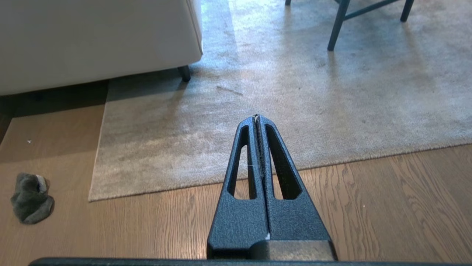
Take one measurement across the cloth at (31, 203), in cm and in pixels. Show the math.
Actual span ≈ 15.5 cm
Opposite edges: (28, 224), (37, 175)
Span in pixels = √((37 - 28)² + (224 - 175)²) = 50 px
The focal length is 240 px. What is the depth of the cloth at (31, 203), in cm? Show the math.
Distance = focal length × actual span / span in pixels = 240 × 15.5 / 50 = 74.4 cm
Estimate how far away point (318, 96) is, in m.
0.888
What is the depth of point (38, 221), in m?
0.755
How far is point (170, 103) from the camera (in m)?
0.929
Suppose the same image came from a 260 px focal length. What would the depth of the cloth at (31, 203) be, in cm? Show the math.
Distance = focal length × actual span / span in pixels = 260 × 15.5 / 50 = 80.6 cm
